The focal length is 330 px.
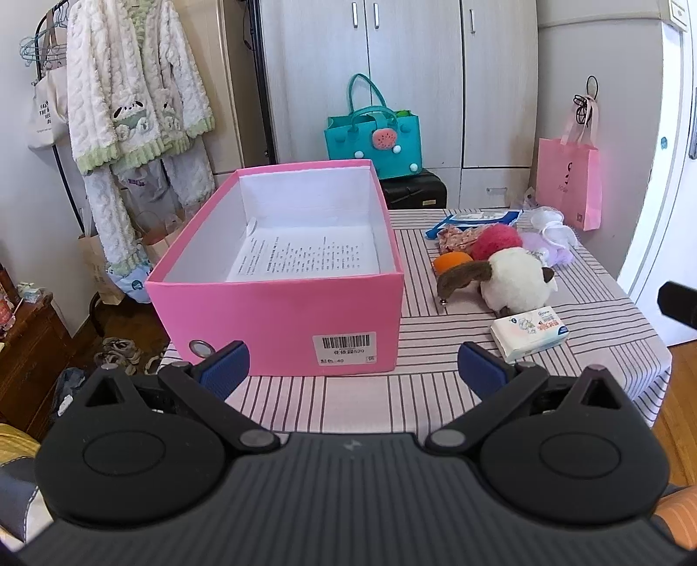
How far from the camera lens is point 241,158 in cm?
120.6

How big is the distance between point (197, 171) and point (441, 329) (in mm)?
1149

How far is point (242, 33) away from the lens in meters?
1.034

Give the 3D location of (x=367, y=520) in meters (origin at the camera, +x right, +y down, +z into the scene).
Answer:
(0.002, 0.036, 0.037)

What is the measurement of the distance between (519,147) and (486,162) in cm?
17.1

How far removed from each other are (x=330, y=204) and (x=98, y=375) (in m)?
0.434

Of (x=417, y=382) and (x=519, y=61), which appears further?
(x=519, y=61)

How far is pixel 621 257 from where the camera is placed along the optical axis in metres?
0.719

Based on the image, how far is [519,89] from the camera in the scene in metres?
1.010

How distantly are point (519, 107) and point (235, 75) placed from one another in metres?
1.124

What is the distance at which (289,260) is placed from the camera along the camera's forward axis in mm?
436

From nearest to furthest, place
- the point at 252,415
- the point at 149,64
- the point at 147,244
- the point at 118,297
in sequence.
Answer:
1. the point at 252,415
2. the point at 149,64
3. the point at 147,244
4. the point at 118,297

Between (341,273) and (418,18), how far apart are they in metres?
1.012

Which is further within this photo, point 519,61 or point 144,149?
point 519,61

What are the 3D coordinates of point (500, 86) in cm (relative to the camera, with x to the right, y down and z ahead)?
(57.1, -69.8, 100.5)

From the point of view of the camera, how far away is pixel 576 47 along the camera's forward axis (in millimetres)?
714

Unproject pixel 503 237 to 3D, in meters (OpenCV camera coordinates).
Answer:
(0.171, -0.035, 0.335)

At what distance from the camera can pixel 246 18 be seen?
1037 millimetres

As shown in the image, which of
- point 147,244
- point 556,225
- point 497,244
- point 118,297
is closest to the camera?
point 497,244

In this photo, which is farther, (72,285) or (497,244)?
(72,285)

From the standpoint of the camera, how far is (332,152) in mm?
946

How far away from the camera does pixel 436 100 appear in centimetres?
104.0

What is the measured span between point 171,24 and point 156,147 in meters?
0.475
